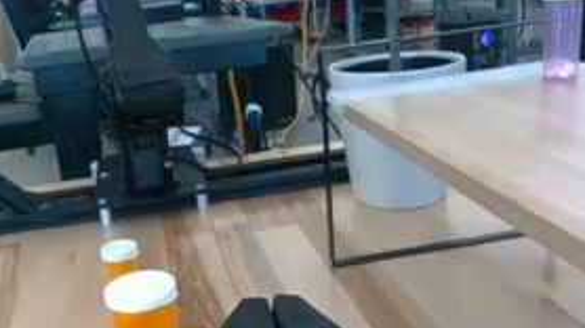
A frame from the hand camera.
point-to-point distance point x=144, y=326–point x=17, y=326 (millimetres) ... 166
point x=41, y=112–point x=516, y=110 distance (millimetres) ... 882
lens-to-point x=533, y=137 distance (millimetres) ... 374
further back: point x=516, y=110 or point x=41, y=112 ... point x=41, y=112
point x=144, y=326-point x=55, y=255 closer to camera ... point x=144, y=326
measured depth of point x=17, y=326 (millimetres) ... 509
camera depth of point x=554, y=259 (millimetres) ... 567
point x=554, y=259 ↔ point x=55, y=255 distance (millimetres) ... 448
